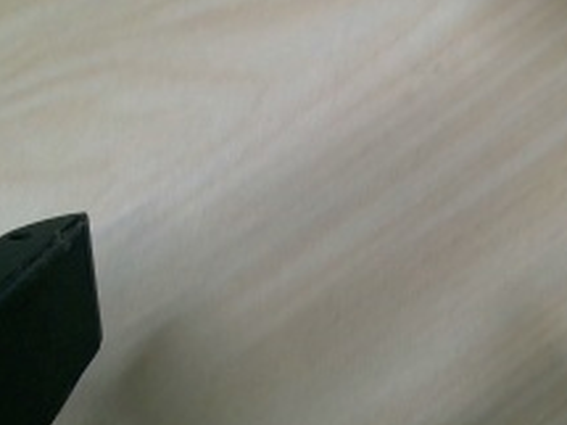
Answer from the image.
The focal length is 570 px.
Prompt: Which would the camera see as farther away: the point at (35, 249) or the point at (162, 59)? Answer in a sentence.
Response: The point at (162, 59) is the farther one.

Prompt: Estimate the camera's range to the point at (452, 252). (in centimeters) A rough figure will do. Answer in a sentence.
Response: The camera is 12 cm from the point at (452, 252).

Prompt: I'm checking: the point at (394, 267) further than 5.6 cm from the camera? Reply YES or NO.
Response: YES

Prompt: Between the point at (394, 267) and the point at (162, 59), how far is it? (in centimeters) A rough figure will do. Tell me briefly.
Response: approx 7 cm

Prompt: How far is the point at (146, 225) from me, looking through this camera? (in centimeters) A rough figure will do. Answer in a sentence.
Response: It's about 12 cm away.

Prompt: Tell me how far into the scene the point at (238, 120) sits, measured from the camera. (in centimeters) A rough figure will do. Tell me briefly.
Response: 13 cm, roughly.

